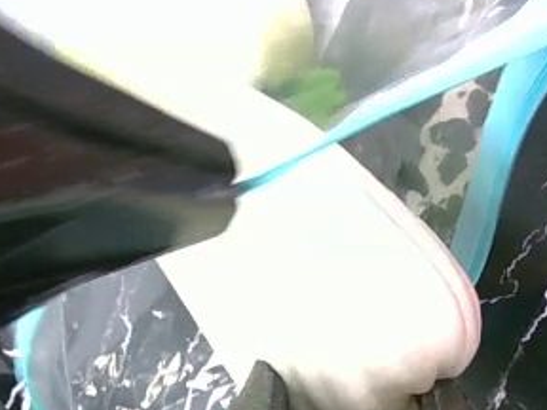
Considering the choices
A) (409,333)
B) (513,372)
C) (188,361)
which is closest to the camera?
(409,333)

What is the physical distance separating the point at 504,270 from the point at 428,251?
0.294 feet

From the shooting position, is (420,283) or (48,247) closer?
(48,247)

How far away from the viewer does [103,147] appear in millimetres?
96

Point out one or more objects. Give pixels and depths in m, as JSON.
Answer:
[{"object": "leek", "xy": [323, 266], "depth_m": 0.132}]

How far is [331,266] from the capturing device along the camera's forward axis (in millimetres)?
131

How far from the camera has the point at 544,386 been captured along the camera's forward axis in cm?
19.1

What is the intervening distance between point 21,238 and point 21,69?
23 millimetres

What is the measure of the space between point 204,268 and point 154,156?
0.05 metres

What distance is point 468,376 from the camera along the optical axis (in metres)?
0.21

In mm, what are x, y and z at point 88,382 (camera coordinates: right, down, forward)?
(-76, 74, 314)

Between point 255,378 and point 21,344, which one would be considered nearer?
point 255,378

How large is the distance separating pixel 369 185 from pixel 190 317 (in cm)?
16.4

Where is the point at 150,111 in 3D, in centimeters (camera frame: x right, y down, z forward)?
(-1.6, -1.2, 10.4)

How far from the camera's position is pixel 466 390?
0.21 meters

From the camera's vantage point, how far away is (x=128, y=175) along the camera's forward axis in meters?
0.10

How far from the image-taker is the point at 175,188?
0.350ft

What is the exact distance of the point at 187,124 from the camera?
0.369 ft
